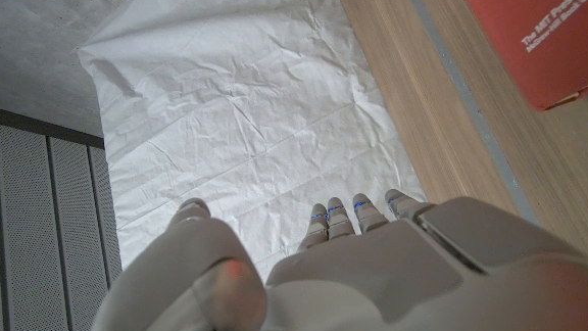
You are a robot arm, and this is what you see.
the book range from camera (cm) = 12.5
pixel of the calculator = not in frame
